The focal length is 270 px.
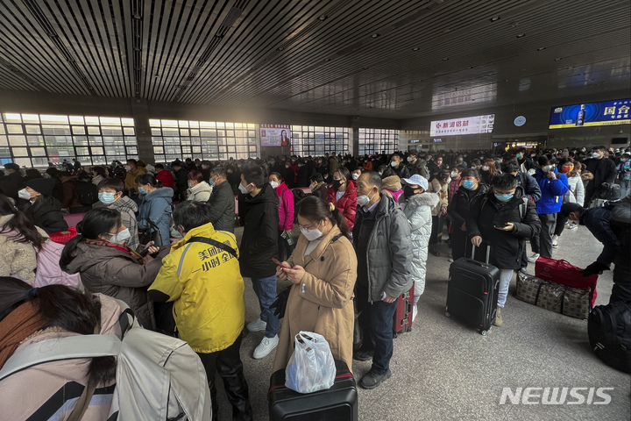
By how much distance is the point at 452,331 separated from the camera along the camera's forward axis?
9.84ft

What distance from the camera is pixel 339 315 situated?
1.71 m

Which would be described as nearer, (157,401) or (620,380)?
(157,401)

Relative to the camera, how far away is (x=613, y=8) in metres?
5.74

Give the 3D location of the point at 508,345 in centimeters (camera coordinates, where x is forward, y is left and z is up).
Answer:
(274, -198, -138)

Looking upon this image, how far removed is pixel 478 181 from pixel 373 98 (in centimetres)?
1372

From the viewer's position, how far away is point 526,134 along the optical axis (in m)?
20.0

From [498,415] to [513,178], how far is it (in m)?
2.21

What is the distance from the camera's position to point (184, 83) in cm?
1164

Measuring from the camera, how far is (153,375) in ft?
3.11

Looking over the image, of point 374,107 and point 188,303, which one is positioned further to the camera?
point 374,107

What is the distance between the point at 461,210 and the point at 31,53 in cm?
1183

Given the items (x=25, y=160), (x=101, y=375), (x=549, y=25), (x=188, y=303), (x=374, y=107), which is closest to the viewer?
(x=101, y=375)

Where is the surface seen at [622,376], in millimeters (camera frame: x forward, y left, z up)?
(2328, -2669, -1443)

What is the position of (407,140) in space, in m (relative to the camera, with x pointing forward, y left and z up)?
(29.52, -10.18, 7.67)

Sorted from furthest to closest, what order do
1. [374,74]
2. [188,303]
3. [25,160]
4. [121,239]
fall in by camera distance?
[25,160] > [374,74] > [121,239] > [188,303]

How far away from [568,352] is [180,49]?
1011 centimetres

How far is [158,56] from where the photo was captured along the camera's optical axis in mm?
8211

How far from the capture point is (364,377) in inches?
92.1

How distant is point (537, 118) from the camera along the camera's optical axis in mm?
19172

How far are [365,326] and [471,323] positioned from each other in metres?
1.32

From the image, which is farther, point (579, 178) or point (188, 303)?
point (579, 178)

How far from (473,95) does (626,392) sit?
1723 cm
